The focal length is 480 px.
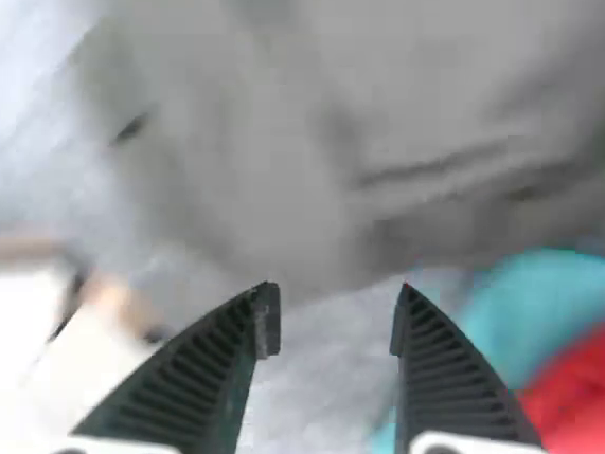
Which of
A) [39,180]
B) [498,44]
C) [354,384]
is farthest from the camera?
[354,384]

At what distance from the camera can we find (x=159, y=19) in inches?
6.05

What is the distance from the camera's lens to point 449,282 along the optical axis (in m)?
0.193

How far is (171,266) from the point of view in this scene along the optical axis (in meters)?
0.194

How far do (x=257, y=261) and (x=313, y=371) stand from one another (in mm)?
62

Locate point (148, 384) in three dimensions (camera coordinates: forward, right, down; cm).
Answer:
(9.0, -2.8, 2.9)

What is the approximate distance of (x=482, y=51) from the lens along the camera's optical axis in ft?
0.511

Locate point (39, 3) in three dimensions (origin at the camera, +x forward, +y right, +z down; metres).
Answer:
(0.152, -0.083, -0.071)

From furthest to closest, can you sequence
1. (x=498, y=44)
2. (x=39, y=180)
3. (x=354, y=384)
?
(x=354, y=384) > (x=39, y=180) > (x=498, y=44)

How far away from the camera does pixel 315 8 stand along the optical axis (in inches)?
5.97

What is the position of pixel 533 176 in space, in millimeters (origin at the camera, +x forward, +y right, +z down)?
(173, 84, -19)

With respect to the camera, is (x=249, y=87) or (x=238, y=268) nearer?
(x=249, y=87)

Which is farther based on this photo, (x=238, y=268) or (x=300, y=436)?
(x=300, y=436)

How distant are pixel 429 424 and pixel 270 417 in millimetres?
163

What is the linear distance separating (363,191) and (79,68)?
10.6cm

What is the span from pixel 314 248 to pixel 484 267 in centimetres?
6.9

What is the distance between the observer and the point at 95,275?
0.645ft

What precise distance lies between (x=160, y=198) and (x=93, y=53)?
5.4 cm

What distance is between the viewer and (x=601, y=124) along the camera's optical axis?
0.539 feet

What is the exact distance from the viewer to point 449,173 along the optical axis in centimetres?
17.3

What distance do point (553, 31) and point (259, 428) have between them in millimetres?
208

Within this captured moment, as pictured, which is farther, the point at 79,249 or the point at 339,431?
the point at 339,431

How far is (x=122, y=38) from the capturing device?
0.156m
